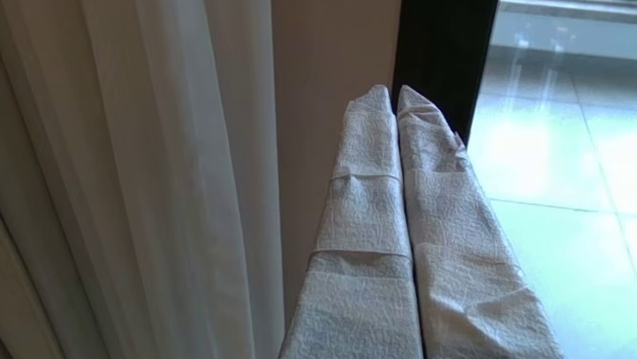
> Of the two, the surface at (451, 78) and the surface at (148, 52), which is closest to the camera?
surface at (148, 52)
> From the camera's viewpoint, is the surface at (231, 149) closer in than the surface at (562, 146)?
yes
> Can you measure the surface at (589, 210) to the surface at (185, 54) (meters)? Just the number.
1.531
> camera distance: the surface at (589, 210) less than the surface at (185, 54)?
no
> Roughly how far is the surface at (606, 184) from the surface at (562, 146) in the actual scene (meters)? Just the number.
0.191
